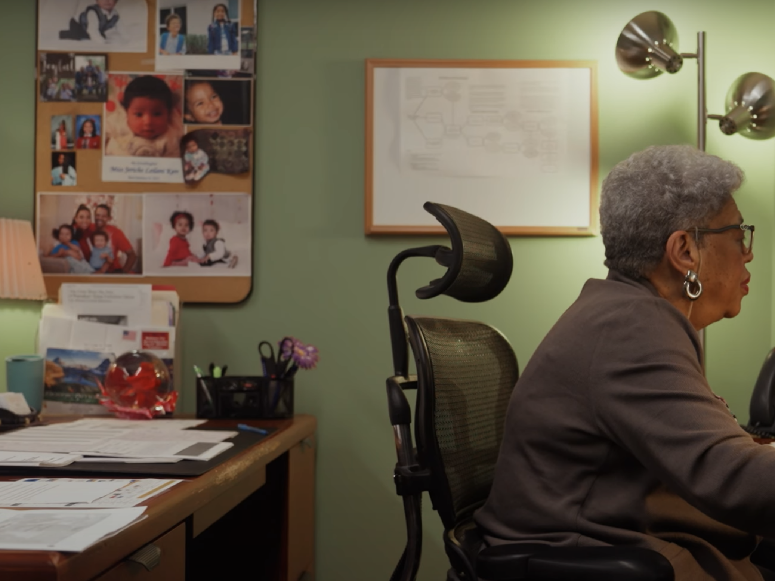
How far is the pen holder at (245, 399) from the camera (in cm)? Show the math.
Edge pixels: (196, 397), (293, 397)
Physical span ~ 24.6 cm
Span in pixels = 293 - 196 = 97 px
Focal length ~ 850 px
Depth = focal length * physical span / span in pixels = 850 * 24.6 / 97 = 215.6 cm
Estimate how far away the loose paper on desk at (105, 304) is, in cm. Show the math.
Edge pixels: (59, 303), (151, 304)
Physical span ~ 25.2 cm
Span in pixels = sqrt((151 - 59)**2 + (304 - 303)**2) = 92 px
Depth = focal length * physical span / span in pixels = 850 * 25.2 / 92 = 232.8 cm
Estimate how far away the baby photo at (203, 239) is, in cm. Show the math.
Edge pixels: (142, 234), (251, 234)
Physical span ~ 31.4 cm
Span in pixels = 251 - 142 = 109 px
Depth = focal length * physical span / span in pixels = 850 * 31.4 / 109 = 244.9 cm
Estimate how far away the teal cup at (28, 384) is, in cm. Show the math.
Edge pixels: (33, 354), (33, 413)
Physical span ~ 14.9 cm
Span in pixels = 413 - 354 = 59 px
Depth = focal length * physical span / span in pixels = 850 * 14.9 / 59 = 214.7 cm
